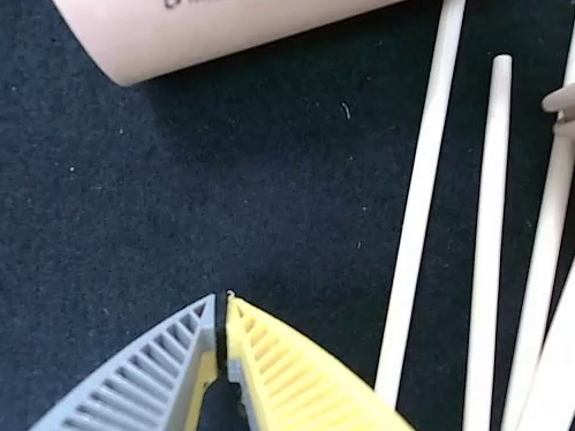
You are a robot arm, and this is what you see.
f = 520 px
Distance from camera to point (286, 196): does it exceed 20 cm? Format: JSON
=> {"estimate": false}
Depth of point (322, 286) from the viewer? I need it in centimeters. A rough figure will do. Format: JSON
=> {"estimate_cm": 13}
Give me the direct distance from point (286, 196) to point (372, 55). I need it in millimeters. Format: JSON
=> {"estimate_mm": 44}
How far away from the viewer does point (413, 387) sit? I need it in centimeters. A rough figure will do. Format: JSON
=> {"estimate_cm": 13}
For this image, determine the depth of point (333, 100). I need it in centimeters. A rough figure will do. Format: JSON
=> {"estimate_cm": 14}
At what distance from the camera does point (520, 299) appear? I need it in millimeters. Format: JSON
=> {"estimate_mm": 139}
